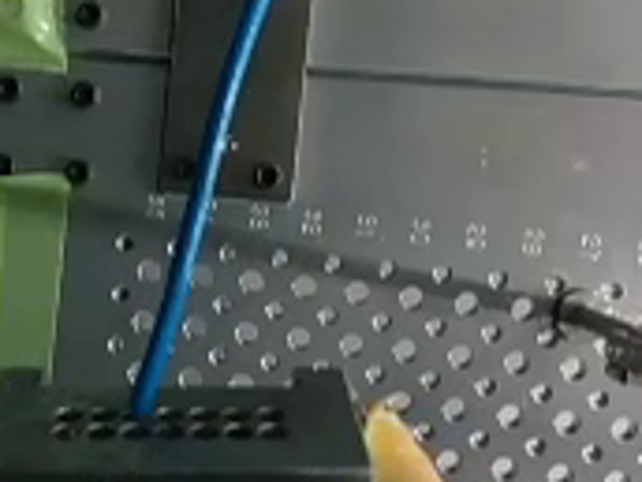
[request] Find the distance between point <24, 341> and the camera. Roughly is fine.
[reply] 17 inches
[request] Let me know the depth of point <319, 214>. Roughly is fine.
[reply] 17 inches
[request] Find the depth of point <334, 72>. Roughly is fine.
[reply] 17 inches
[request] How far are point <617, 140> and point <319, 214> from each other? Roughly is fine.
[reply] 4 inches
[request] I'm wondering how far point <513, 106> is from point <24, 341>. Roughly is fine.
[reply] 8 inches
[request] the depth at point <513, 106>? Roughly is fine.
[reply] 17 inches
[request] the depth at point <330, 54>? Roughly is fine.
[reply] 17 inches
